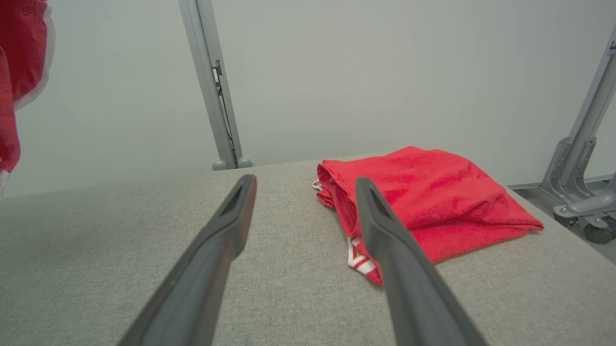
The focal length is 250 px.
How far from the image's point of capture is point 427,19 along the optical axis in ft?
1.844

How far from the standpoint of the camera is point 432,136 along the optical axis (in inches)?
28.24

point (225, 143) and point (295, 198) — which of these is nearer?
point (295, 198)

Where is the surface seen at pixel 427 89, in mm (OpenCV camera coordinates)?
(310, -219, 645)

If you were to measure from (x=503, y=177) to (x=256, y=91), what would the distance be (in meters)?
0.834

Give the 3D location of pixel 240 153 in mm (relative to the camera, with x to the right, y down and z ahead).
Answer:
(-185, -55, 691)

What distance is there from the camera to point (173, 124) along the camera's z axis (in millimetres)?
634

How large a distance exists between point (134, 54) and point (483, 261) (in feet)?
2.368

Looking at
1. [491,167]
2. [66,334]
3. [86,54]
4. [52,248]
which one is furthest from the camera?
[491,167]

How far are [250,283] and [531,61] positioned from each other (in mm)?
853

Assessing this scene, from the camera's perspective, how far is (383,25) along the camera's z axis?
1.842ft

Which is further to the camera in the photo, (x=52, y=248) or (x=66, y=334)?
(x=52, y=248)

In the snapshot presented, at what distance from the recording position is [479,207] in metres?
0.243

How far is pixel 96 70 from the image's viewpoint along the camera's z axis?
553 mm

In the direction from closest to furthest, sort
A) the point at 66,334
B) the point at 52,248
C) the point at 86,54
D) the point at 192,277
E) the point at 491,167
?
the point at 192,277, the point at 66,334, the point at 52,248, the point at 86,54, the point at 491,167

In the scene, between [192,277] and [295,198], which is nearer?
[192,277]

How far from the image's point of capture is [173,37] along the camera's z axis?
1.767ft

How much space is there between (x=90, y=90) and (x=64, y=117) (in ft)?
0.360

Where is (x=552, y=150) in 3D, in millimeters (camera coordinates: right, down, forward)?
(799, -72, 788)

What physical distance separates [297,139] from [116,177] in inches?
20.36

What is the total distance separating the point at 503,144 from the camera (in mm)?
756

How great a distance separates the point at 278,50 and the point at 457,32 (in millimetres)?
427

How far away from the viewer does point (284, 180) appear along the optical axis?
359mm
